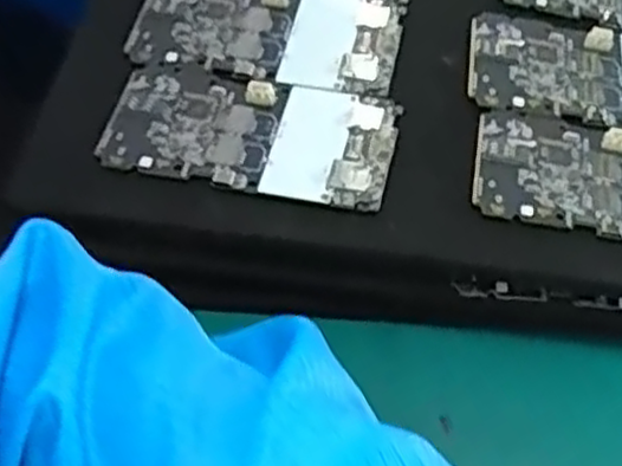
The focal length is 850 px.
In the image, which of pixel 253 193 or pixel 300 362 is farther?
pixel 253 193

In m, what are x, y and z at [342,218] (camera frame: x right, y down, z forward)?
(0.014, -0.006, 0.379)

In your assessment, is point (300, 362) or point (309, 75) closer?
point (300, 362)

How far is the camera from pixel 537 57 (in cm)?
43.8

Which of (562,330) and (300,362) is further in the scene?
(562,330)

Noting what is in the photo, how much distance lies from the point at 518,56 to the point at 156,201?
0.194m

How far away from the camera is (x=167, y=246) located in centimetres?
38.9

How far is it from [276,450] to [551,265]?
0.599 feet

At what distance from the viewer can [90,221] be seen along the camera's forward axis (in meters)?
0.389

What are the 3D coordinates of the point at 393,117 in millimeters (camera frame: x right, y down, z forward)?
(40, -54, 413)

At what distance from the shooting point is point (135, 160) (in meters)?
0.399

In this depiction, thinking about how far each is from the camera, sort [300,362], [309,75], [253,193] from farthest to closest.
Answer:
1. [309,75]
2. [253,193]
3. [300,362]

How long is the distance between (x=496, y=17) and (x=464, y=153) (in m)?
0.099

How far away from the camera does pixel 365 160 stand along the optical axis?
39.6 cm

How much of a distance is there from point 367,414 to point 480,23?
0.854 feet

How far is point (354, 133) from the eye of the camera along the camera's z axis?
1.325ft

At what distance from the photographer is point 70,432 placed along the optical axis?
25.0 cm

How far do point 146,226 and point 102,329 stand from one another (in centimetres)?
11.4

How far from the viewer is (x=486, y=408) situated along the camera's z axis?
1.342ft

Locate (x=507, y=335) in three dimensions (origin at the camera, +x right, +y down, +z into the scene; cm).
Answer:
(9.6, 5.0, 40.4)

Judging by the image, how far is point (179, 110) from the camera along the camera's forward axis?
41.7 centimetres

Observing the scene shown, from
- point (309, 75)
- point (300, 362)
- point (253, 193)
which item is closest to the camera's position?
point (300, 362)

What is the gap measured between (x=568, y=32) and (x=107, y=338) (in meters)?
0.301
